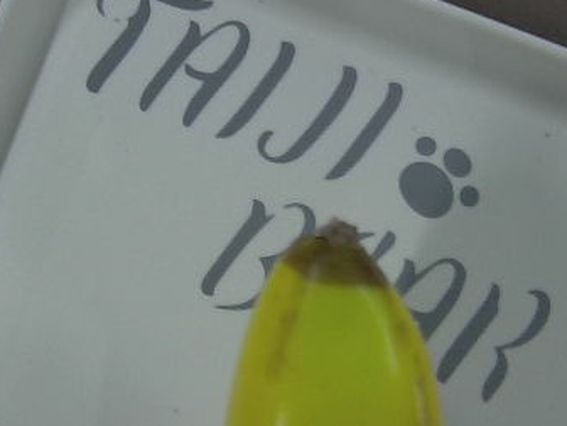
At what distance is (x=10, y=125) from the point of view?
185mm

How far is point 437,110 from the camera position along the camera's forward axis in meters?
0.193

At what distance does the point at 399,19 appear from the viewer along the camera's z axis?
18.8 cm

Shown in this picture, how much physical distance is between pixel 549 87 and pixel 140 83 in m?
0.100

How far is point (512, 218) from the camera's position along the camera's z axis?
19.4 cm

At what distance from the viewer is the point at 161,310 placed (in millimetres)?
189

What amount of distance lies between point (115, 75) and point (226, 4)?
0.106 ft

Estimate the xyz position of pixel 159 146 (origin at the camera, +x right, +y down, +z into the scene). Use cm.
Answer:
(-3.0, -1.6, 18.9)

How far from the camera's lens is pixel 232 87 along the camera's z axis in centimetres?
19.0

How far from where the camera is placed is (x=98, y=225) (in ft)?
0.617

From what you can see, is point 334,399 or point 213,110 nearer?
point 334,399

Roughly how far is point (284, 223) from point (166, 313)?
35 millimetres

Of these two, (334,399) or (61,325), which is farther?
(61,325)

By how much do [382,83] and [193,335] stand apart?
0.076 m

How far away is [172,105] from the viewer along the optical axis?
0.620 feet

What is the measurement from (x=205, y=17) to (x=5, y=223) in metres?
0.069

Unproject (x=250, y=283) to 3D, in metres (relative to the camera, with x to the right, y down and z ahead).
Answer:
(-0.008, 0.017, 0.190)

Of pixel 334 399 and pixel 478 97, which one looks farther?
pixel 478 97

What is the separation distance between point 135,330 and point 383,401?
73 mm

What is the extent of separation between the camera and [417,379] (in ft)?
0.456

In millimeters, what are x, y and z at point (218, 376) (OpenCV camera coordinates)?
(-15, 38, 189)
